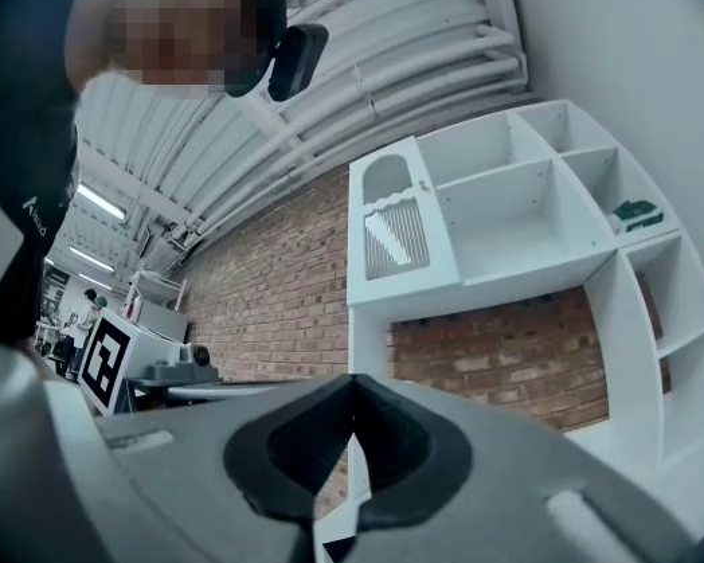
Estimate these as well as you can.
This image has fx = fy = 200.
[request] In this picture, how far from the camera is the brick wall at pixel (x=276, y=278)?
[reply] 1376 mm
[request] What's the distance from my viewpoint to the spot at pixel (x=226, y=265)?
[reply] 1940 mm
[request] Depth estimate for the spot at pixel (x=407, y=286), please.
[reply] 499 mm
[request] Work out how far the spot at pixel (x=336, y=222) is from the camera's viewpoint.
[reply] 1279 mm
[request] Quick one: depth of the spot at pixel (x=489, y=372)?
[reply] 580 mm
